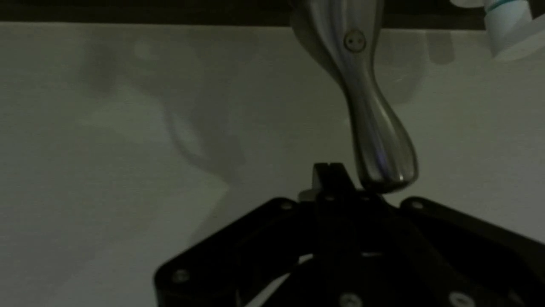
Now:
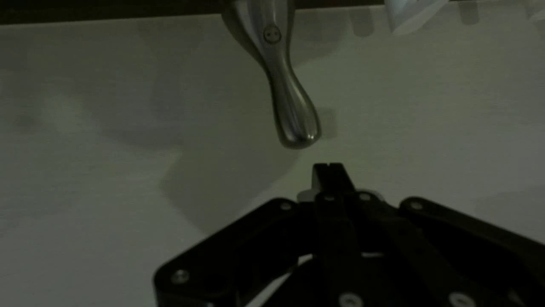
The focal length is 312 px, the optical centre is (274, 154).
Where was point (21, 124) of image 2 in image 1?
[52, 128]
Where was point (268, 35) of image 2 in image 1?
[350, 42]
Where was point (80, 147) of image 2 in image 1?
[109, 159]
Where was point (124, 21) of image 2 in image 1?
[176, 28]
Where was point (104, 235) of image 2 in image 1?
[119, 264]
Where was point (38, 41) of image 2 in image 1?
[84, 42]
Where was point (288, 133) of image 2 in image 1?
[371, 169]
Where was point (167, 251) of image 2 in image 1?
hidden
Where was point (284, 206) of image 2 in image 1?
on the gripper
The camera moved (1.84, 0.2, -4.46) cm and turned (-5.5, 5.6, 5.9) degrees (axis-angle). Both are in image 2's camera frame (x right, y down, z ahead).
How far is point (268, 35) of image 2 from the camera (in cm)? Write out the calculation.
Same point in image 1: (350, 42)
Lens distortion: small
Corrected for the turn = (350, 42) rotated by (5.5, -5.6, -5.9) degrees = (307, 3)
Shift in x = 307 - 268 = 39 px
Pixels from centre = 307 - 274 = 33 px
Depth = (focal length * move right - pixels from centre * move ahead) / shift = (312 * 1.84 - 33 * (-4.46)) / 39 = (574.08 - (-147.18)) / 39 = 721.26 / 39 = 18.5 cm
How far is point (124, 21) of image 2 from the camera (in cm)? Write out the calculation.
Same point in image 1: (176, 28)
Lens distortion: small
Corrected for the turn = (176, 28) rotated by (5.5, -5.6, -5.9) degrees = (121, -1)
Shift in y = -1 - 21 = -22 px
Pixels from centre = -1 - 154 = -155 px
Depth = (focal length * move down - pixels from centre * move ahead) / shift = (312 * 0.2 - (-155) * (-4.46)) / (-22) = (62.4 - 691.3) / (-22) = -628.9 / (-22) = 28.6 cm
